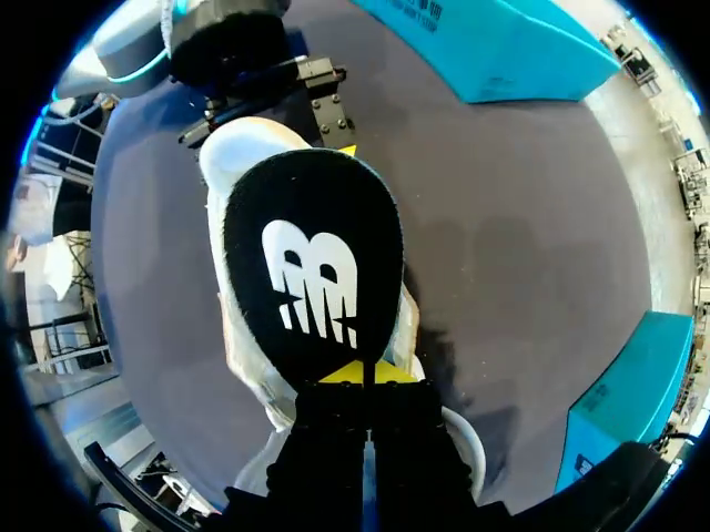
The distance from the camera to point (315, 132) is 19.2 centimetres.
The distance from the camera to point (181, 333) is 19.1 centimetres.
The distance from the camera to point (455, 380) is 19.3 centimetres.
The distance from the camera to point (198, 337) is 19.1 centimetres.
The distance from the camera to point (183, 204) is 19.2 centimetres.
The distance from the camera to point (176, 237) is 19.1 centimetres.
